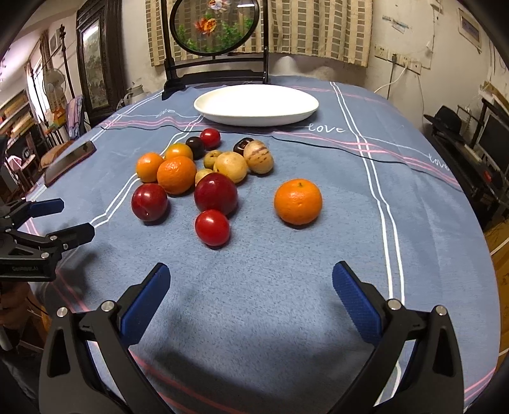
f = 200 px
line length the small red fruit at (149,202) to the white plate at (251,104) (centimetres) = 34.0
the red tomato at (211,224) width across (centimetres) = 2.9
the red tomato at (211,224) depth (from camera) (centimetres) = 15.2
